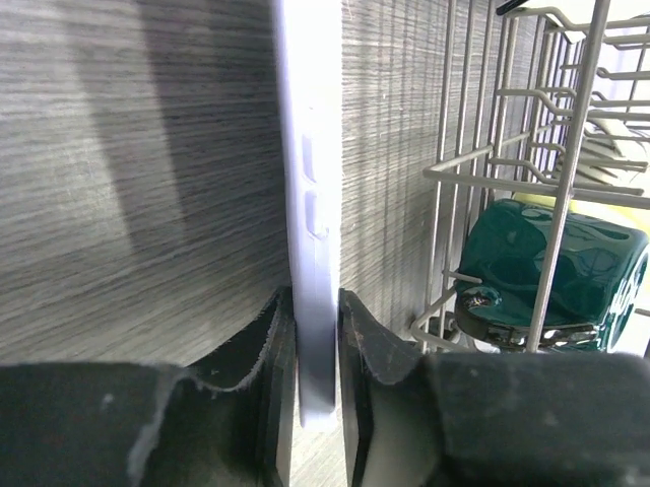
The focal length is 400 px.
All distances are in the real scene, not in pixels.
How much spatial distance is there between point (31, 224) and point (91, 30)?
5.0 cm

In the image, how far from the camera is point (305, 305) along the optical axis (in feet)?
0.359

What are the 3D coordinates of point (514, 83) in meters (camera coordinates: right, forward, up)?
(0.181, 0.380, 0.156)

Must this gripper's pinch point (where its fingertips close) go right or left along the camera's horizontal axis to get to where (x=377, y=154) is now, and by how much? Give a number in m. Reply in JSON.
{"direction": "right", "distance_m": 0.031}

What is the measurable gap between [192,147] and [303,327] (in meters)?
0.066

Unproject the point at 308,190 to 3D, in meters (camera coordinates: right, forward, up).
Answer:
(-0.004, 0.095, 0.013)

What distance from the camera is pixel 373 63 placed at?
197 mm

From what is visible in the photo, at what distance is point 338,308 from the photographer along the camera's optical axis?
0.116 meters

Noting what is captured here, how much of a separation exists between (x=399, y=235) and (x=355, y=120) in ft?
0.306

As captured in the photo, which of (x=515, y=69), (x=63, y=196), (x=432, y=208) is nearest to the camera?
(x=63, y=196)

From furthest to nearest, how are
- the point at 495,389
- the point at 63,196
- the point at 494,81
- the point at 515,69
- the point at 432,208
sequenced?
the point at 515,69 → the point at 494,81 → the point at 432,208 → the point at 63,196 → the point at 495,389

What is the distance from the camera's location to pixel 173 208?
12.5 centimetres

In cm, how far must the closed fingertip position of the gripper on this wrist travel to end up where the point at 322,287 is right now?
4.3

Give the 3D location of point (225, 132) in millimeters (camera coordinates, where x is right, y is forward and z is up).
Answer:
(-34, 134, 38)

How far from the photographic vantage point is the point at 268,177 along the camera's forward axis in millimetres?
156

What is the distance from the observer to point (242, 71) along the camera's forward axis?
0.134m

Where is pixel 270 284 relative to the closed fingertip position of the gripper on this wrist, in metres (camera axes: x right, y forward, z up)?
(-0.020, 0.021, 0.002)

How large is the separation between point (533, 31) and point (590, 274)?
295 millimetres

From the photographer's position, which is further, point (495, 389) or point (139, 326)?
point (139, 326)

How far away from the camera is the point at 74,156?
100 mm

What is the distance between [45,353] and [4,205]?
4.0 centimetres

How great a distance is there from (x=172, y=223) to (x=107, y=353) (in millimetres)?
43

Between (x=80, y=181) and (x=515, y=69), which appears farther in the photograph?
(x=515, y=69)

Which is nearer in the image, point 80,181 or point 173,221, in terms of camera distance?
point 80,181

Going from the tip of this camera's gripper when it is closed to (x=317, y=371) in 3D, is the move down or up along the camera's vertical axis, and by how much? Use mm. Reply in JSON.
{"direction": "down", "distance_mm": 20}

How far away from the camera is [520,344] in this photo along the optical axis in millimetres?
210

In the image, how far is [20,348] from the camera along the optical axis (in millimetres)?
99
